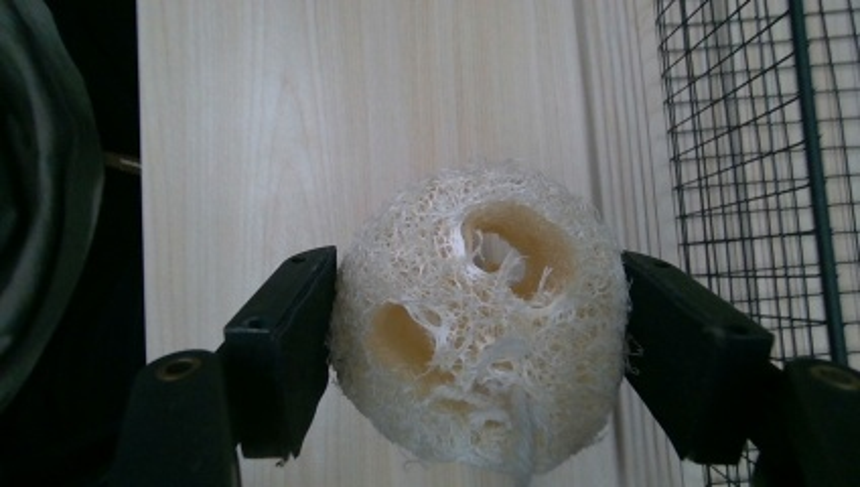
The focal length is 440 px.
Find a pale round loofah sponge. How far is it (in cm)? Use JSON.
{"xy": [479, 319], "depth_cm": 7.8}
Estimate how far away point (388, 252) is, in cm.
8.3
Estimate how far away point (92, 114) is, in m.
0.304
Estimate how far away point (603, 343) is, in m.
0.081
